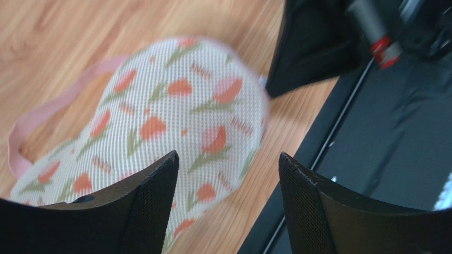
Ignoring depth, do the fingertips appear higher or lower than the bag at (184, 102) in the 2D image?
In the 2D image, the fingertips appear lower than the bag at (184, 102).
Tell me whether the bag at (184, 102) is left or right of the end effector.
In the photo, the bag at (184, 102) is found to the left of the gripper.
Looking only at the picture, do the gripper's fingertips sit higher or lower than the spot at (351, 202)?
In the picture, the gripper's fingertips appear higher than the spot at (351, 202).
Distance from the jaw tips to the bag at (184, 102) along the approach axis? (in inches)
The along-axis distance from the fingertips to the bag at (184, 102) works out to 2.7in.
